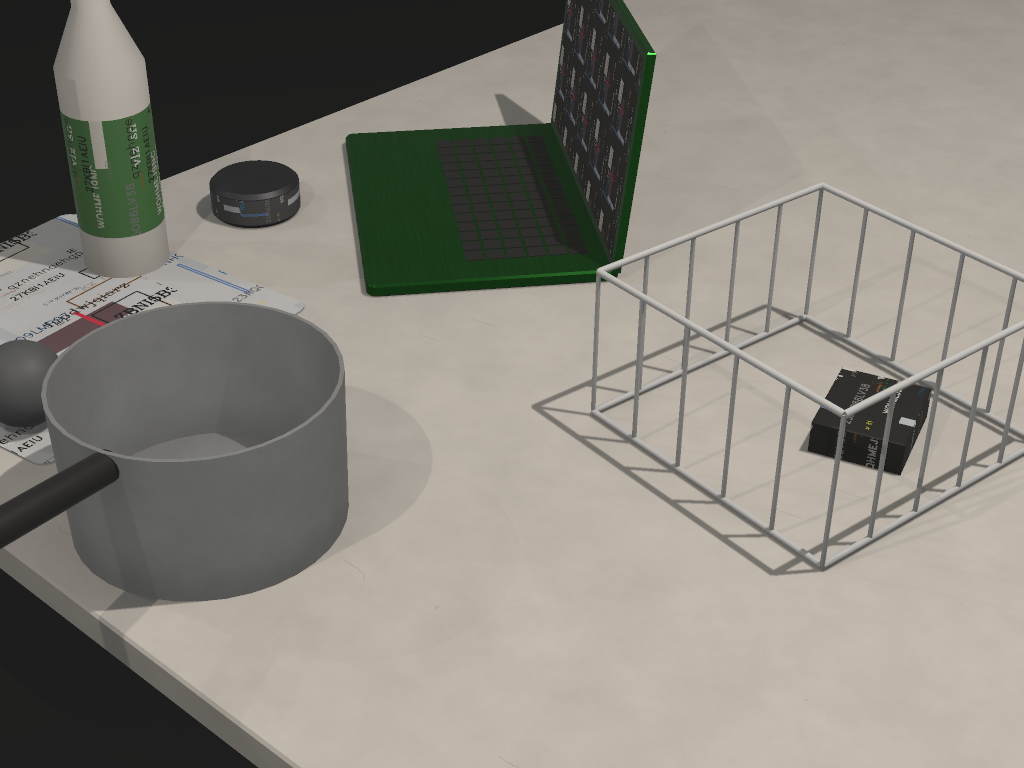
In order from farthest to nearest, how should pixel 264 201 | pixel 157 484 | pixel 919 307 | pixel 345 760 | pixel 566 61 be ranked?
1. pixel 566 61
2. pixel 264 201
3. pixel 919 307
4. pixel 157 484
5. pixel 345 760

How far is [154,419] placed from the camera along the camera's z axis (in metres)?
1.16

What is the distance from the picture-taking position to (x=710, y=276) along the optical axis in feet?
4.61

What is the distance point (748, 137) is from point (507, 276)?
1.374ft

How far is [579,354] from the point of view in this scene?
4.238 ft

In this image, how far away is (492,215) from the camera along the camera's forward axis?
1477 millimetres

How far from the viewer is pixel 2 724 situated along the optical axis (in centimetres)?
188.6

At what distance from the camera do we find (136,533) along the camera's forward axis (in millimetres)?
1000

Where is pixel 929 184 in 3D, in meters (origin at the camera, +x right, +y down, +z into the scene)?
(0.420, -0.201, 1.570)

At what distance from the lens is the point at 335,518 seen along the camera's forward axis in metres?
1.07

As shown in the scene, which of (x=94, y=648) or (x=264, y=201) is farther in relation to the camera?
(x=94, y=648)

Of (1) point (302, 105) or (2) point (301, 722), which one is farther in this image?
(1) point (302, 105)

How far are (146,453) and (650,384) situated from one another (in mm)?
394

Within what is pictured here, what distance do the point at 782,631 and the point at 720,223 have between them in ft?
1.15

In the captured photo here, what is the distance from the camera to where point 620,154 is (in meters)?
1.36

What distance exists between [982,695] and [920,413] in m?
0.27

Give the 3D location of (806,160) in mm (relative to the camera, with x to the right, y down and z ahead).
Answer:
(305, -231, 1616)
